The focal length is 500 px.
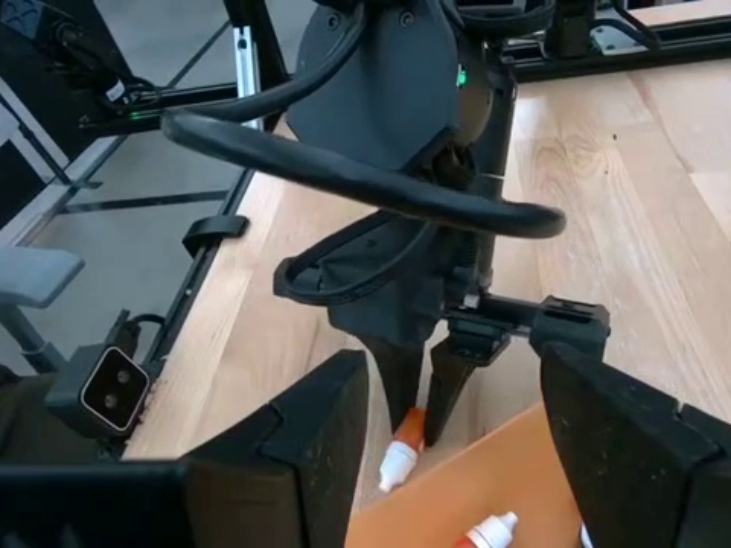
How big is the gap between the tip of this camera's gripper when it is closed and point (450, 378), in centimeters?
16.1

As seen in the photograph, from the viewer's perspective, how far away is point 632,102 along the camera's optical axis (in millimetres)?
488

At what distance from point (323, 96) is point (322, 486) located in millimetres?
150

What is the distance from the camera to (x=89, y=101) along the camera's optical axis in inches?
26.57

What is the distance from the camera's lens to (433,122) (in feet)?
0.554

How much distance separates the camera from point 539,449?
0.250 m

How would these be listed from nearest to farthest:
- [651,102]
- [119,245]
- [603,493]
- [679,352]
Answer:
1. [603,493]
2. [679,352]
3. [651,102]
4. [119,245]

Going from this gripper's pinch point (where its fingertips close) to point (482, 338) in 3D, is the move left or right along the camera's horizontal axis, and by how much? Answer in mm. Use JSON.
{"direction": "right", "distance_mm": 40}

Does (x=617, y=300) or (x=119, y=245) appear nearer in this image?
(x=617, y=300)

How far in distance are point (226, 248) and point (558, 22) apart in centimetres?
43.4

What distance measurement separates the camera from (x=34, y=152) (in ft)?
8.033

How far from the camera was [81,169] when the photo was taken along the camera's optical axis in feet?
8.612

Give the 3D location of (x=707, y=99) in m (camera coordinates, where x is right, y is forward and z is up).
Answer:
(0.344, 0.464, 0.175)

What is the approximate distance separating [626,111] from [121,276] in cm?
182.2

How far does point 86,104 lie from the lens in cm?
67.8

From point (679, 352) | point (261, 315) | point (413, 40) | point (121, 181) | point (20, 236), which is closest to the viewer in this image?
point (413, 40)

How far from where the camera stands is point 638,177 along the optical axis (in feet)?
1.326

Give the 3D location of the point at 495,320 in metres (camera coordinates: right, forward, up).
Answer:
(0.067, 0.249, -0.024)

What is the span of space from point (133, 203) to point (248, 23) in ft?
6.297

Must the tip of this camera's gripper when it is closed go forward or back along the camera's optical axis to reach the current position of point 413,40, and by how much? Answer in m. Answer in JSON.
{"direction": "forward", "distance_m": 0.061}

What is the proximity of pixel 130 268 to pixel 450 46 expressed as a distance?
195.0 centimetres

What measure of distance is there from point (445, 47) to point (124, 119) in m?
0.639

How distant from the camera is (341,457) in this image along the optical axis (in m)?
0.077

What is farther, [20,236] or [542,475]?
[20,236]

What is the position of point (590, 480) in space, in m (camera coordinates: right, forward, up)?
(0.038, 0.080, -0.035)

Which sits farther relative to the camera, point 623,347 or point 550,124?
point 550,124

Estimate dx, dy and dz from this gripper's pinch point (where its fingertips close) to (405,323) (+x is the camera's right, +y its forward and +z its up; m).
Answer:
(-0.002, 0.111, -0.003)
